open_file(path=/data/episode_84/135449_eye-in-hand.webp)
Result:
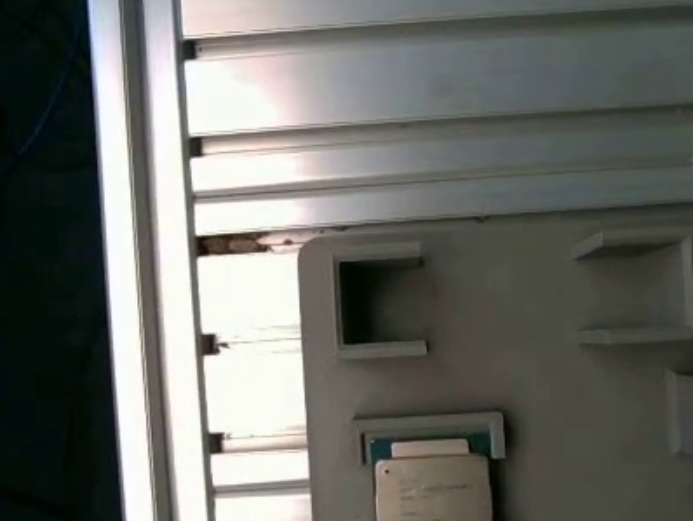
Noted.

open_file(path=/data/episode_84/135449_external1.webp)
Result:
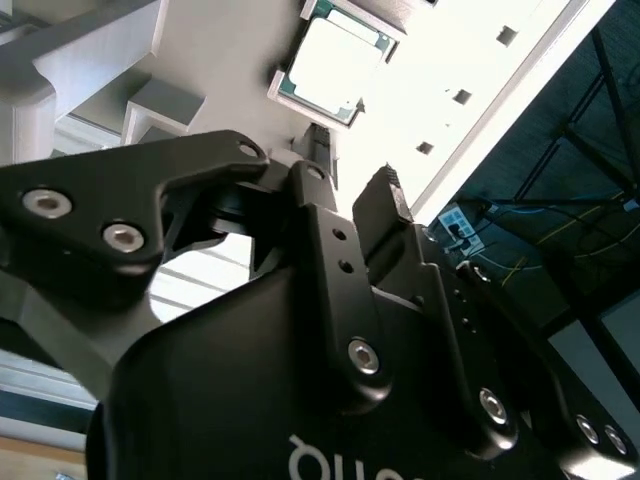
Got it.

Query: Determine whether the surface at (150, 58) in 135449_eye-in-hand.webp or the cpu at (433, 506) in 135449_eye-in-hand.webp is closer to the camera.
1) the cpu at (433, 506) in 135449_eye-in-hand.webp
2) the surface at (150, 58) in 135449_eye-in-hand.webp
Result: 1
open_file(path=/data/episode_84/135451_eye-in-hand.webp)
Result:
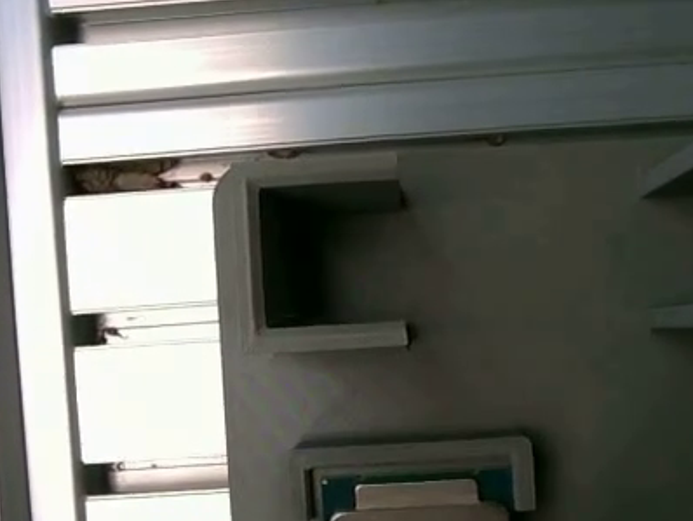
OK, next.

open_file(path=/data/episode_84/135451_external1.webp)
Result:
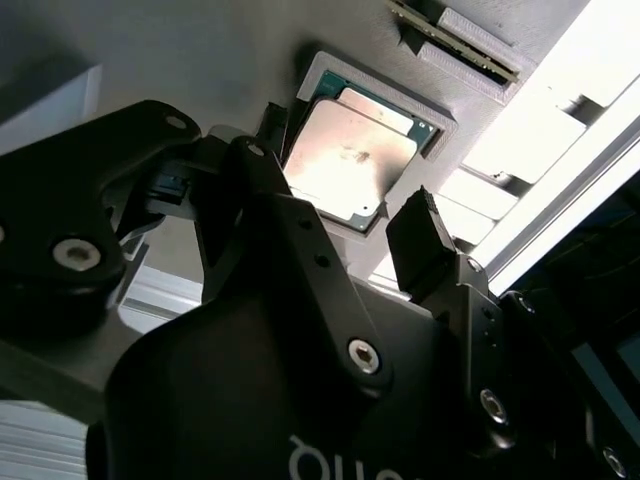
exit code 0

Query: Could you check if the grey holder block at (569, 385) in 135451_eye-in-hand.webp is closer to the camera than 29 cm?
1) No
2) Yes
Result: 2
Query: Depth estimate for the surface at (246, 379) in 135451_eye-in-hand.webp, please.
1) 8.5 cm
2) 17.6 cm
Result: 2
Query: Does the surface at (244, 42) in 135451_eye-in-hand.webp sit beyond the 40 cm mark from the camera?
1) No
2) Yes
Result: 1
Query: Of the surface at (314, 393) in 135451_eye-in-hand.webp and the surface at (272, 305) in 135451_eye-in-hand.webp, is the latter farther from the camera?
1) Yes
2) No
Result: 2
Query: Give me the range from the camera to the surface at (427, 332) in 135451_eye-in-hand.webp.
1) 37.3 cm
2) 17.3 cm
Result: 2
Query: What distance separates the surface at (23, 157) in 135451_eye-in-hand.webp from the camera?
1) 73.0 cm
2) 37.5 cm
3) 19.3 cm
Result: 3
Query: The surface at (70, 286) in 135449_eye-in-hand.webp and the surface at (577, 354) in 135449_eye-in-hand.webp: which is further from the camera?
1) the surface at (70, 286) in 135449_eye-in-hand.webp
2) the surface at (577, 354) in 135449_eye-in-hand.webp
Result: 1
